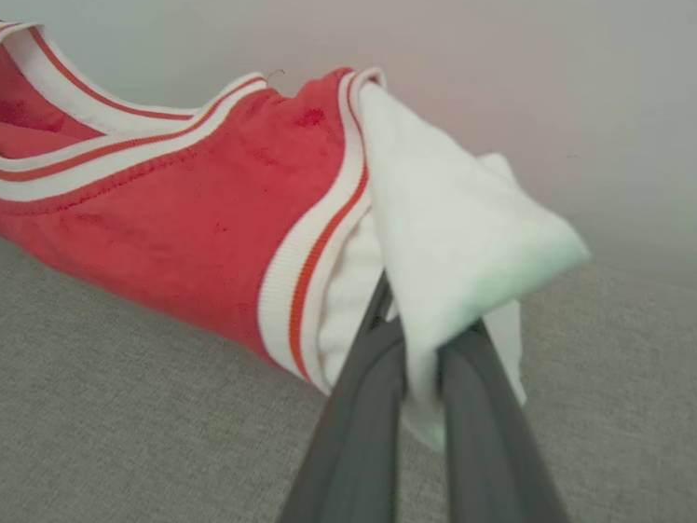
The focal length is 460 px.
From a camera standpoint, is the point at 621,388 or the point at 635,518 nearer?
the point at 635,518

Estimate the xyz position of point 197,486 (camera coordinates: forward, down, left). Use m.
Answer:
(0.200, 0.092, 0.062)

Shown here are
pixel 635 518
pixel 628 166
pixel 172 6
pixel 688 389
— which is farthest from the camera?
pixel 172 6

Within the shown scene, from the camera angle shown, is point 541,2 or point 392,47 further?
point 392,47

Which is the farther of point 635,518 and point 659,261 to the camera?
point 659,261

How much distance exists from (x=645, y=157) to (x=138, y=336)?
0.376 meters

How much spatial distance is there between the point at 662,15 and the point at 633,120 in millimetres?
78

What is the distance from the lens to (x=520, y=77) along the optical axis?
331 mm

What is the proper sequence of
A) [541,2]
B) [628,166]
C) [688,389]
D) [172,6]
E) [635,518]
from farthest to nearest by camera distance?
[172,6] > [628,166] > [541,2] > [688,389] > [635,518]

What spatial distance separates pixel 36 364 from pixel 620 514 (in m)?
0.280

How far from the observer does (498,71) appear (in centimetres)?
33.5

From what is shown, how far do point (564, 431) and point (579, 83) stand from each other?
0.254 m

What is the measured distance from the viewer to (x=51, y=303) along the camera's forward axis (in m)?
0.278

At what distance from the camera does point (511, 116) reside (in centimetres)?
35.7

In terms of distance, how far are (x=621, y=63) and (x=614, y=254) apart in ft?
0.613

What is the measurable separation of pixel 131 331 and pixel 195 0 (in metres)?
0.307

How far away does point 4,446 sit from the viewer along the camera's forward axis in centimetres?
22.0

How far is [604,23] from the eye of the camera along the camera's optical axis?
0.281 meters

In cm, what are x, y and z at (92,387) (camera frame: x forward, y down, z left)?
(23.7, 6.0, 12.2)

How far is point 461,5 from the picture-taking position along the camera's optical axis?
0.314m

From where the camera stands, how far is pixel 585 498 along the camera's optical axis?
0.179 meters

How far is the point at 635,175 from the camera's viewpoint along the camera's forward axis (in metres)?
0.345

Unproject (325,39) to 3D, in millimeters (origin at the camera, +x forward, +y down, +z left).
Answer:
(379, -188, 20)
